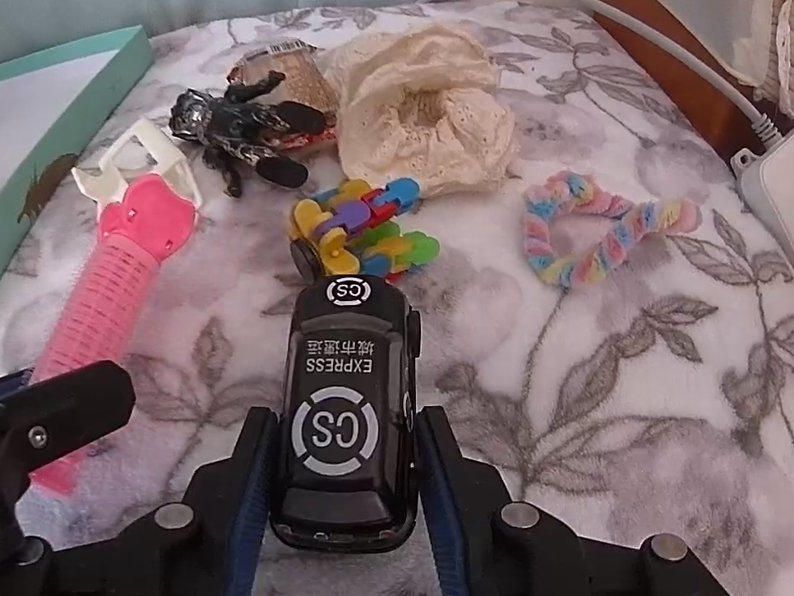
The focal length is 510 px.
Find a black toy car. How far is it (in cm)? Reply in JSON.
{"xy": [346, 478], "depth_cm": 9.2}
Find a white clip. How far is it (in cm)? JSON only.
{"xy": [104, 186], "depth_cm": 20.5}
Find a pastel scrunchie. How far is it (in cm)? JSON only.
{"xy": [570, 193], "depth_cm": 17.5}
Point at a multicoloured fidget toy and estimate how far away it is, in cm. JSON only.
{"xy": [341, 230], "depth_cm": 15.3}
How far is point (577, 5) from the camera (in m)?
0.346
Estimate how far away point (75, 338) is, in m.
0.131
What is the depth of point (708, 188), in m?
0.193
